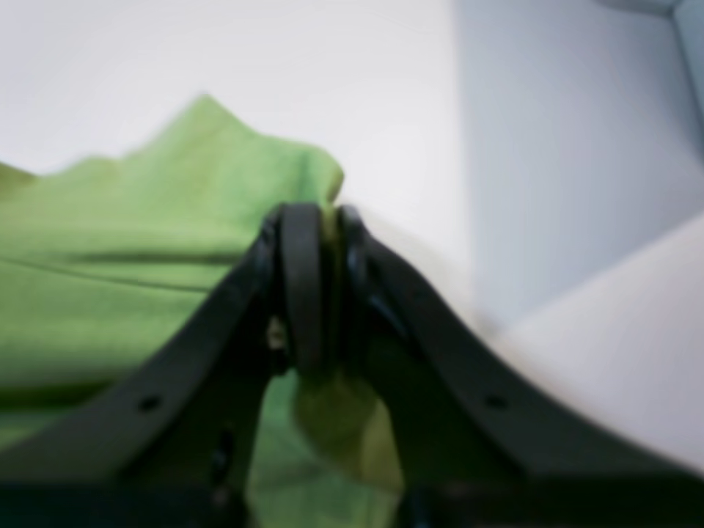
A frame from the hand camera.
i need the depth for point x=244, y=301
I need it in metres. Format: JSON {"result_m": 0.082}
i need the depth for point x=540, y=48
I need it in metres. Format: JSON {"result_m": 0.214}
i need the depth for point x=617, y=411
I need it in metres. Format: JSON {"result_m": 0.170}
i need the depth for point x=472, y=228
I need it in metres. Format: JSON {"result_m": 0.180}
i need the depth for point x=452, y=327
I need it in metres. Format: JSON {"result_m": 0.076}
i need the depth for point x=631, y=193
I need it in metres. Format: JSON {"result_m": 0.200}
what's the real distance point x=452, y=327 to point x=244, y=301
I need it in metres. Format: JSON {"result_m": 0.041}
